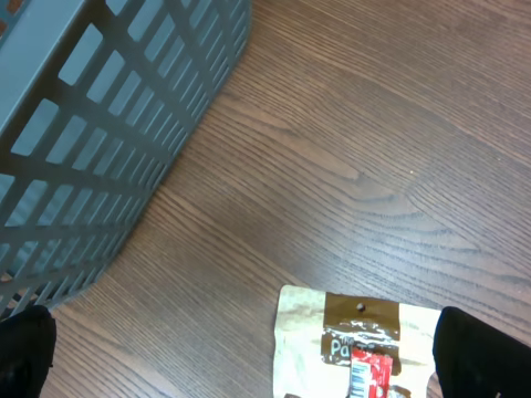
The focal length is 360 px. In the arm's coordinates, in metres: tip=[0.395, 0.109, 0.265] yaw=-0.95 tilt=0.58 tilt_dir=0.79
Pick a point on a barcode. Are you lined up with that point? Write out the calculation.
Barcode: pixel (361, 374)
Going straight down, the gripper lands at: (268, 264)
Gap right in the picture ≈ 0.083 m
Gap up in the picture ≈ -0.092 m
Picture right, in the arm's axes = (cos(yaw), sin(yaw)) = (cos(-0.95), sin(-0.95)) = (0.582, -0.813)
Picture up, in the arm's axes = (-sin(yaw), cos(yaw)) = (0.813, 0.582)
Move = gap right * picture right + gap up * picture up = 0.083 * (0.582, -0.813) + (-0.092) * (0.813, 0.582) = (-0.026, -0.121) m
Target = tip + move = (0.395, 0.109) + (-0.026, -0.121) = (0.369, -0.012) m
Length of the move = sqrt((-0.026)^2 + (-0.121)^2) = 0.124 m
Lined up (within 0.02 m)? 0.124 >= 0.02, so no
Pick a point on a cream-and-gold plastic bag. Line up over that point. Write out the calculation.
Cream-and-gold plastic bag: pixel (329, 322)
Going straight down, the gripper lands at: (268, 264)
Gap right in the picture ≈ 0.058 m
Gap up in the picture ≈ -0.053 m
Picture right, in the arm's axes = (cos(yaw), sin(yaw)) = (cos(-0.95), sin(-0.95)) = (0.582, -0.813)
Picture up, in the arm's axes = (-sin(yaw), cos(yaw)) = (0.813, 0.582)
Move = gap right * picture right + gap up * picture up = 0.058 * (0.582, -0.813) + (-0.053) * (0.813, 0.582) = (-0.009, -0.078) m
Target = tip + move = (0.395, 0.109) + (-0.009, -0.078) = (0.386, 0.031) m
Length of the move = sqrt((-0.009)^2 + (-0.078)^2) = 0.079 m
Already lined up (within 0.02 m)? 0.079 >= 0.02, so no
